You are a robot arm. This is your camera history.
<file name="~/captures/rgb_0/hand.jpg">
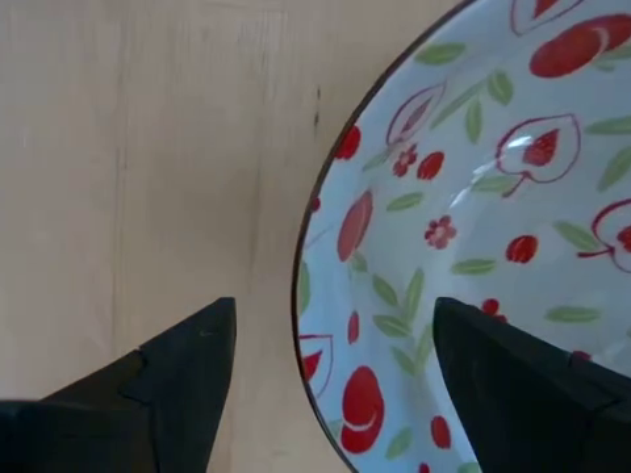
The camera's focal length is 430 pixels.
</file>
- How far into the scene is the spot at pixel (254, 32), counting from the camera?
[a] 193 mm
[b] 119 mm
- [b]
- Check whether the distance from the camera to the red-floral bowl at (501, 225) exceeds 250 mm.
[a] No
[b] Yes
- [a]
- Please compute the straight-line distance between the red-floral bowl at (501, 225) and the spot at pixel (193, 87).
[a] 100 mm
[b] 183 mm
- [a]
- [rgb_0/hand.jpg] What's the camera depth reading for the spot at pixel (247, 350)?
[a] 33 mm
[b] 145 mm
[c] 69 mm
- [b]
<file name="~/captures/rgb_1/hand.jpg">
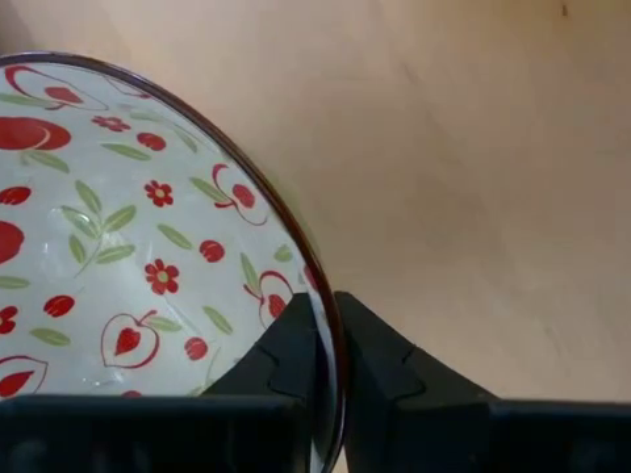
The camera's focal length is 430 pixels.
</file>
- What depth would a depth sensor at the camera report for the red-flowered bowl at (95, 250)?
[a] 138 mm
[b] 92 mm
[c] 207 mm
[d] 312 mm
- [a]
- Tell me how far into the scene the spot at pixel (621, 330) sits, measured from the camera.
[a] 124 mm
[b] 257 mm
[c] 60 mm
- [a]
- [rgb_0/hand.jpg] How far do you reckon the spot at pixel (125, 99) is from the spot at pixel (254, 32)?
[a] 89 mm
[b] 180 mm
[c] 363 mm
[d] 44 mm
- [d]
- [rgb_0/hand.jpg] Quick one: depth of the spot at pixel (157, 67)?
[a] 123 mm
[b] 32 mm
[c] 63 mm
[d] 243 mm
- [a]
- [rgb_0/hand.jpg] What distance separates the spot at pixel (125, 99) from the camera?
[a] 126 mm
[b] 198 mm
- [a]
